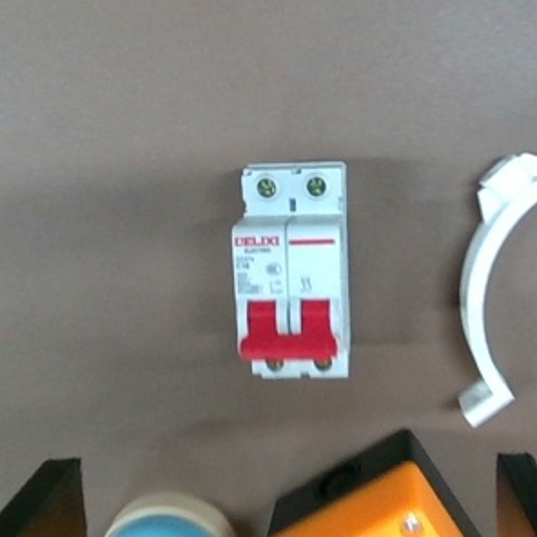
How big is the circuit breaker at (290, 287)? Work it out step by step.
True span ≈ 7.8 cm
Edges: (288, 163), (293, 377)
Span in the image = sqrt((293 - 288)^2 + (377 - 163)^2) = 214 px
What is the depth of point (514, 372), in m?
0.297
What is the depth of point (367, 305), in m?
0.296
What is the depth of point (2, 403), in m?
0.312
